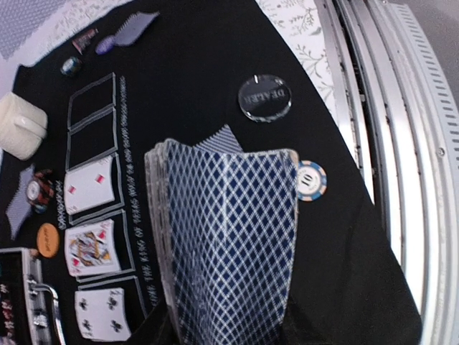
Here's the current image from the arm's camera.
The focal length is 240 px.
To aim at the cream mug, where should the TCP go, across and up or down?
left 12.3 inches / up 1.3 inches
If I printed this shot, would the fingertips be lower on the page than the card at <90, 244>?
yes
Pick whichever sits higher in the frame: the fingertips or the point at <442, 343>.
the fingertips
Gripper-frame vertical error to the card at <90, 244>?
down 4.0 inches
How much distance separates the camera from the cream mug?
10.9 inches
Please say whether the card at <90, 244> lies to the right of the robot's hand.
no
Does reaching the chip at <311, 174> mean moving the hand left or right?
right
